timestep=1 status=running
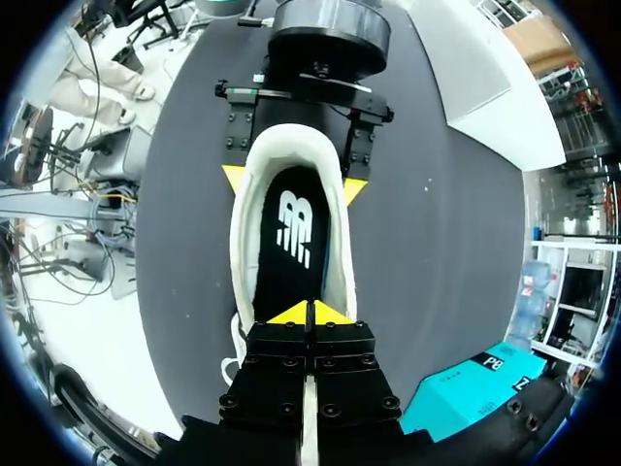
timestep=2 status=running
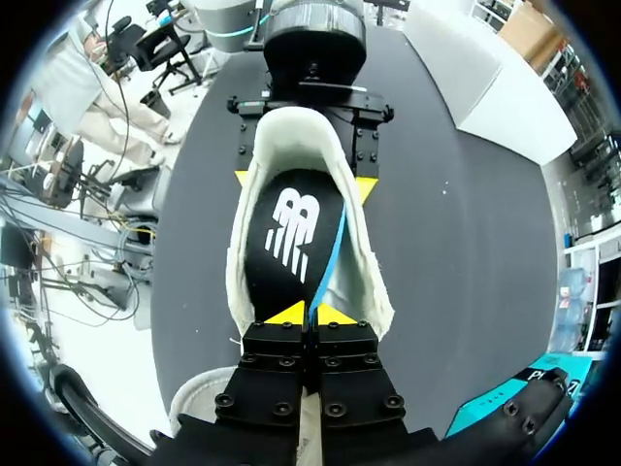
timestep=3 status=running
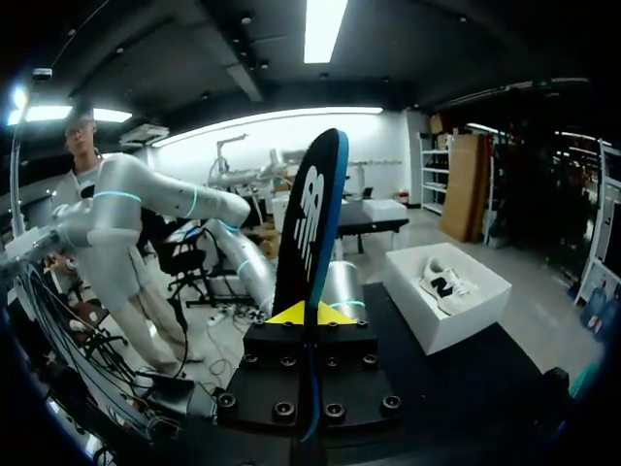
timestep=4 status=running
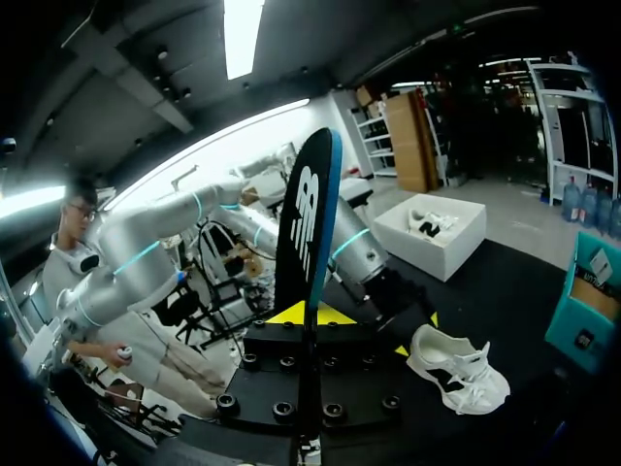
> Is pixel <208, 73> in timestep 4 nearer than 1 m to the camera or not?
no
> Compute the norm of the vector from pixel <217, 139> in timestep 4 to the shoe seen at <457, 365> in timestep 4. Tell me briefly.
~4.944 m
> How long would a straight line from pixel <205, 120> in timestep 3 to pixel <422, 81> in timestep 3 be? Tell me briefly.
About 5.230 m apart.
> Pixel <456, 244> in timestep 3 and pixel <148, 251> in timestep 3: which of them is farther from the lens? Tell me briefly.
I'd go with pixel <148, 251> in timestep 3.
